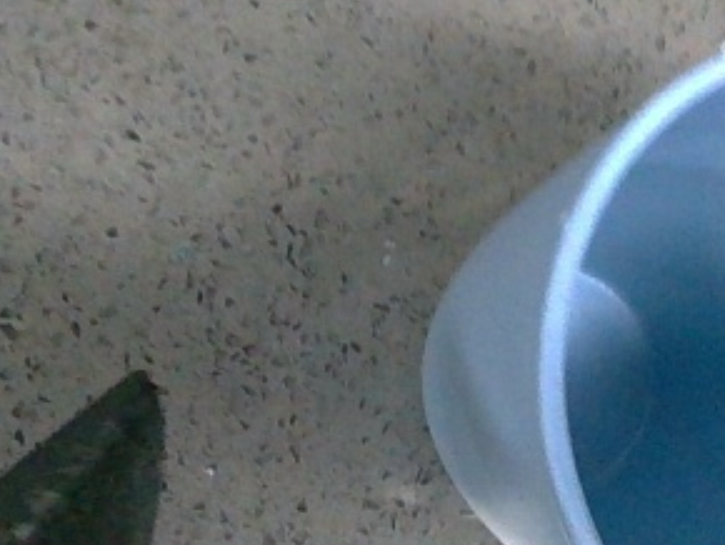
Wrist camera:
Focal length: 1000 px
The depth of the point at x=171, y=228 is 19.5 cm.
The point at x=403, y=151 sits 20.6 cm from the camera.
The depth of the point at x=338, y=466 is 19.7 cm.
From the point at x=291, y=481 to the point at x=338, y=466 it is 1.0 cm.
The camera sees the point at x=291, y=481 at a depth of 19.5 cm.
The distance of the point at x=181, y=316 from the point at x=303, y=183 is about 3.5 cm.
The point at x=83, y=508 and the point at x=403, y=151 sit about 13.3 cm from each other.
